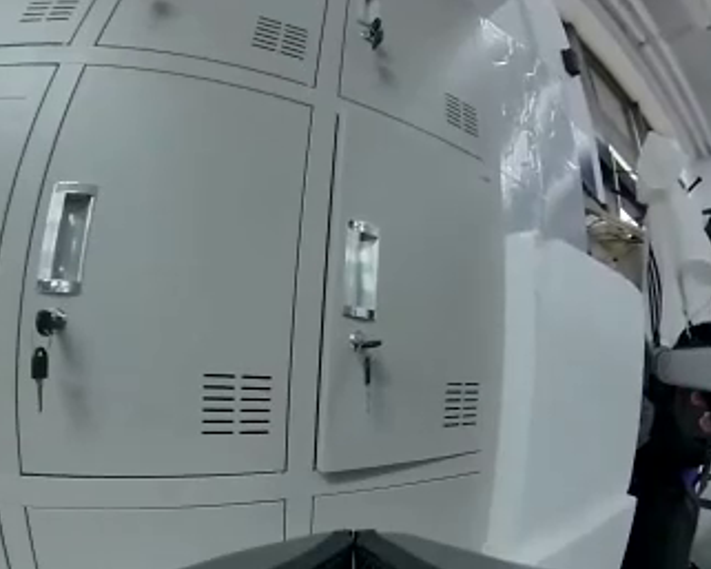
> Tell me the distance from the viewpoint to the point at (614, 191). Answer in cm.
254.6 cm
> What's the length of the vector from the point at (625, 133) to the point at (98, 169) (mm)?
4999 mm
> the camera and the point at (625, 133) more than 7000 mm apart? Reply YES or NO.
NO
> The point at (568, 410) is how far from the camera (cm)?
46.5 cm
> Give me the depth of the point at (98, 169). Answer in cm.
28.1 cm
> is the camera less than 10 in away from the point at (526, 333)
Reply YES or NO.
NO
